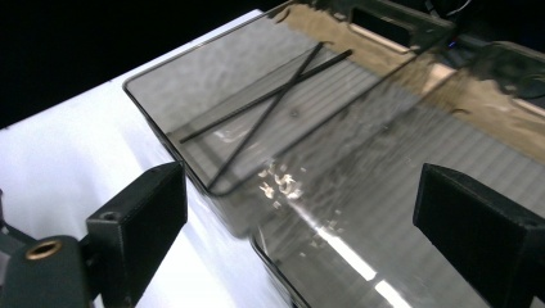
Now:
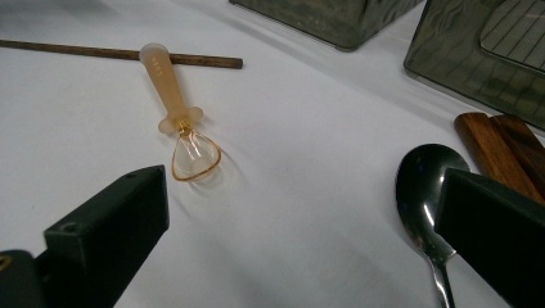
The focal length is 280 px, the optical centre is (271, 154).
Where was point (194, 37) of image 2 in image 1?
out of view
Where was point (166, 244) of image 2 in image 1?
out of view
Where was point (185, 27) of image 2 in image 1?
out of view
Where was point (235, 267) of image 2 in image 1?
out of view
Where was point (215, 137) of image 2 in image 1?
out of view
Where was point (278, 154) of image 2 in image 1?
out of view
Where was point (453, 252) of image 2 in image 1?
out of view
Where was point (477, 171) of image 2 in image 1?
out of view
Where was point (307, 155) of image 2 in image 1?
out of view
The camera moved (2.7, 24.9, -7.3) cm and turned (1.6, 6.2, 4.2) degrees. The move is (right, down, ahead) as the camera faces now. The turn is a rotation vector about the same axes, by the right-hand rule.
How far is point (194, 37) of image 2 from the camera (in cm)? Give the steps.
Same point in image 1: out of view, so can't triangulate
Estimated depth ~ 23.6 cm
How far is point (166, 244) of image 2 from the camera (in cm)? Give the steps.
Same point in image 1: out of view, so can't triangulate
Estimated depth ~ 12.7 cm
